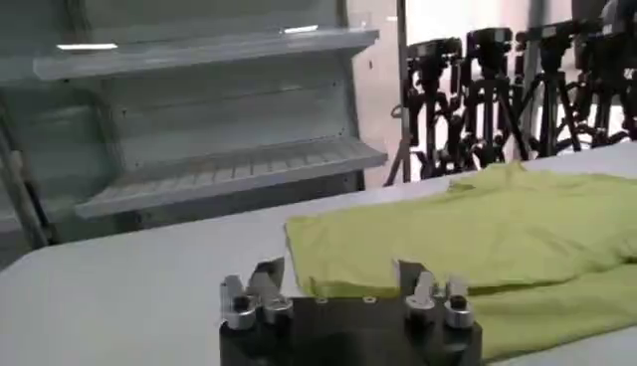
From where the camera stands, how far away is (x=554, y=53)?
49.48 inches

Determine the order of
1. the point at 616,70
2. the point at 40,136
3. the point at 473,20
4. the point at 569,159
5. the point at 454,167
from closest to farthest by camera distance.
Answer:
the point at 569,159, the point at 40,136, the point at 454,167, the point at 616,70, the point at 473,20

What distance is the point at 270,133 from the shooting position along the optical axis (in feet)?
4.27

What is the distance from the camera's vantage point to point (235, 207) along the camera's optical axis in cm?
131.5

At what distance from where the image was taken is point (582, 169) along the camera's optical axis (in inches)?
21.60

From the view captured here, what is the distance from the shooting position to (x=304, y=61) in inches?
49.32

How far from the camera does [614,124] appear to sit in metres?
1.35

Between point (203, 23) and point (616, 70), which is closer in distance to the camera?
point (203, 23)

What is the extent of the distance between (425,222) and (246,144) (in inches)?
38.93

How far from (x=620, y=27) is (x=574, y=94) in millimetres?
306

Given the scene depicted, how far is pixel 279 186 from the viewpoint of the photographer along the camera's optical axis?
1.33m

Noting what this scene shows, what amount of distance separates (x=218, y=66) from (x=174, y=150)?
35.6cm

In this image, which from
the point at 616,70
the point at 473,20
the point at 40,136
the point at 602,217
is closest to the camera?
the point at 602,217

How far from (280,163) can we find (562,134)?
3.869ft

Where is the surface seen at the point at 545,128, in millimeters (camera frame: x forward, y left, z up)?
(1337, -929, 239)

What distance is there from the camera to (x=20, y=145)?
2.442ft

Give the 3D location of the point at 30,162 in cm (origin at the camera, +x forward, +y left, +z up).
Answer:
(76.7, 68.1, 5.8)

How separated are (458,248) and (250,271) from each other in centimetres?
23.2

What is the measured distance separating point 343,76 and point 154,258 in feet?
3.52

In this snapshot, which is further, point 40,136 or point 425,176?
point 425,176

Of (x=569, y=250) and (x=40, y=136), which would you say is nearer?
(x=569, y=250)

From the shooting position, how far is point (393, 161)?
4.713 feet

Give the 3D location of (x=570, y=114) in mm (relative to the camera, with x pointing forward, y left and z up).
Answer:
(1301, -1004, 289)
